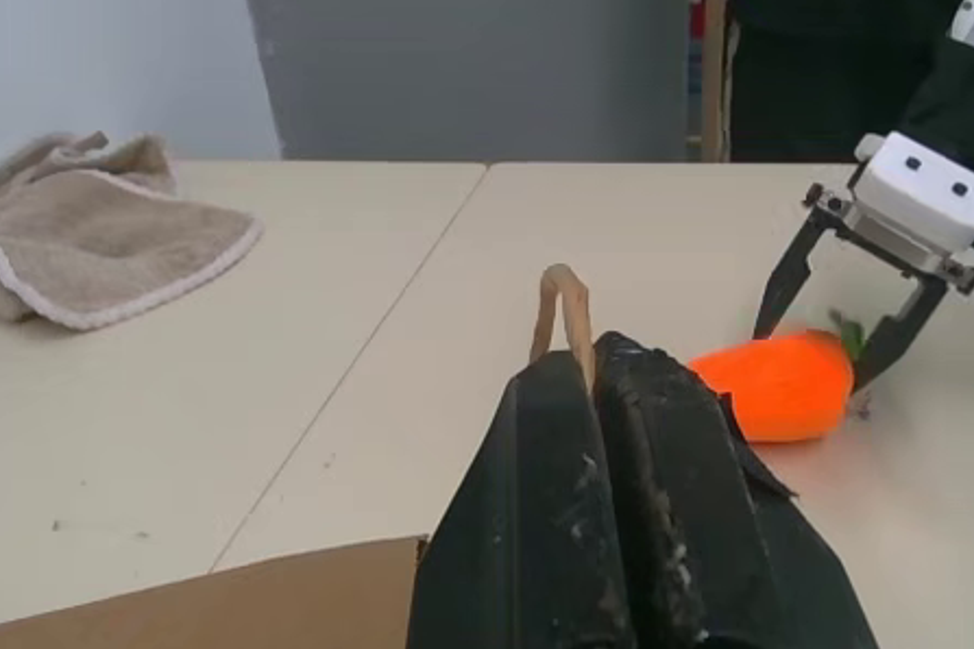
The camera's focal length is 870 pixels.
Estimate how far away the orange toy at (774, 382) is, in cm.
38.0
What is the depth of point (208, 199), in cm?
72.1
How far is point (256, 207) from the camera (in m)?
0.696
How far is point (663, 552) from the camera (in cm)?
6.1
